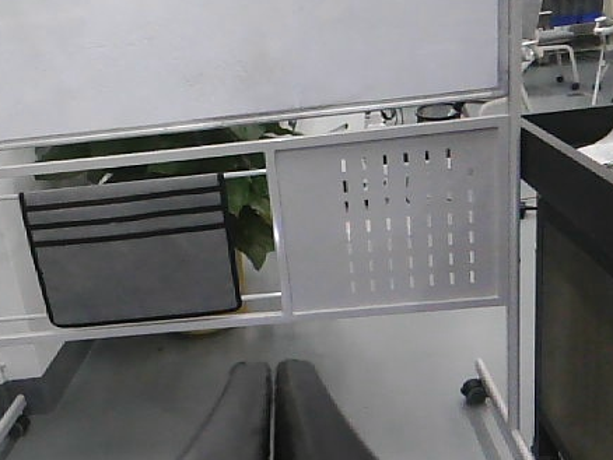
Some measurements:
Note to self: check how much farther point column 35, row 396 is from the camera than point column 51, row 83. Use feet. 2.0
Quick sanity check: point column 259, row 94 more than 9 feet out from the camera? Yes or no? No
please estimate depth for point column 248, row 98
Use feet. 4.2
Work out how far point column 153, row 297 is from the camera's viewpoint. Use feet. 4.5
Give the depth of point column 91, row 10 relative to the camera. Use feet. 4.0
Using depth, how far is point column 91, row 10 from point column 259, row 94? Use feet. 1.1
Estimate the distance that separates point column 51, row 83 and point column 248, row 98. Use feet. 1.2
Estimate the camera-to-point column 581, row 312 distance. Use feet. 4.0
